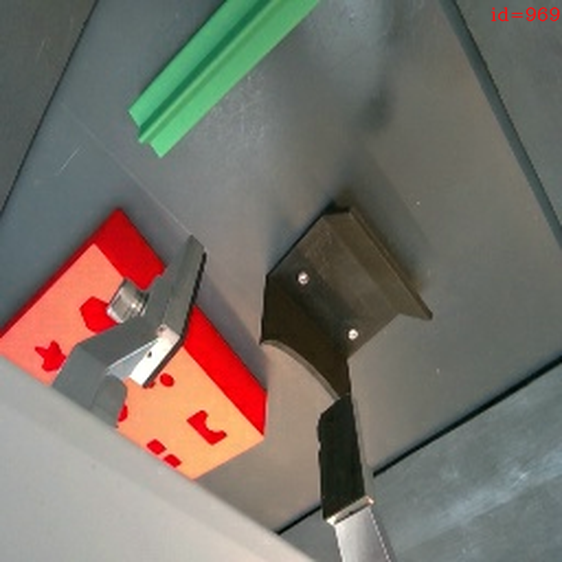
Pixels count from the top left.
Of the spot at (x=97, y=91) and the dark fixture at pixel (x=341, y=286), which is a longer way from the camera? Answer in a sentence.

The dark fixture at pixel (x=341, y=286) is farther.

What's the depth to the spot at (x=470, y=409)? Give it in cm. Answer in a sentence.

The depth is 42.8 centimeters.

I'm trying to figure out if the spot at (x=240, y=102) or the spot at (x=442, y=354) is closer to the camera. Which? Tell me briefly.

Should be the spot at (x=240, y=102).

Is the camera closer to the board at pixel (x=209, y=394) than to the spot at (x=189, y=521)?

no

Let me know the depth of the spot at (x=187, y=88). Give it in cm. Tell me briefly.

About 23.6 centimeters from the camera.

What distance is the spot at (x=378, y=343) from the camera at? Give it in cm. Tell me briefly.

Estimated at 38.1 centimeters.

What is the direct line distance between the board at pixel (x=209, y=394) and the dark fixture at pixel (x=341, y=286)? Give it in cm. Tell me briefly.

Roughly 15.6 centimeters in a straight line.

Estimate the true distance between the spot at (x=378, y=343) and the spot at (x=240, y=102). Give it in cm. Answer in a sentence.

The distance is about 23.8 centimeters.

